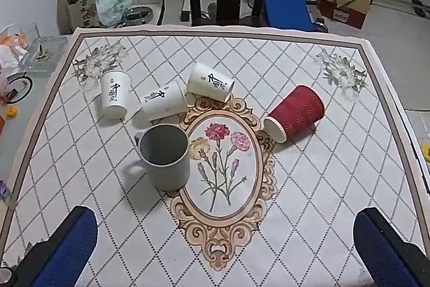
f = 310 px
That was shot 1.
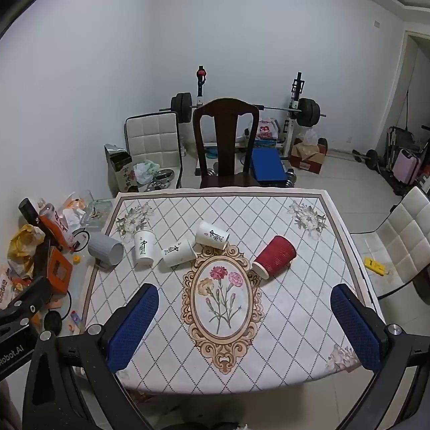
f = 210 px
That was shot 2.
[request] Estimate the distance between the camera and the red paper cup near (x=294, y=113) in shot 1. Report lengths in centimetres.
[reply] Around 60.0 cm.
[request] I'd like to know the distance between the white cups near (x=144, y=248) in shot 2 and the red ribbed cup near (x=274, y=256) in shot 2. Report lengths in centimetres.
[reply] That's roughly 37.0 cm.
